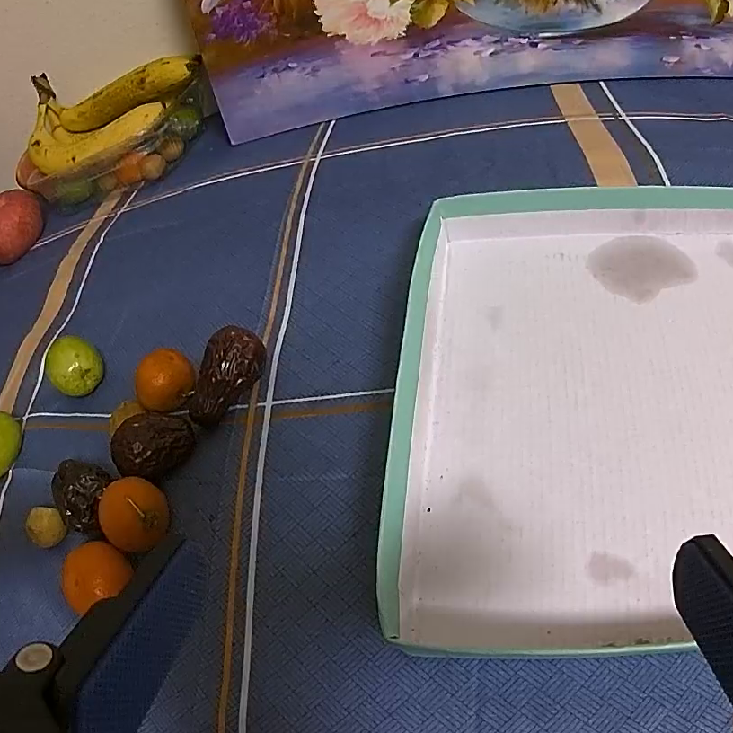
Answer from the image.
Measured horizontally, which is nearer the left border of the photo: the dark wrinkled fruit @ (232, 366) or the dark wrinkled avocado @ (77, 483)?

the dark wrinkled avocado

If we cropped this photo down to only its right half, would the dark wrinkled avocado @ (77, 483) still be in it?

no

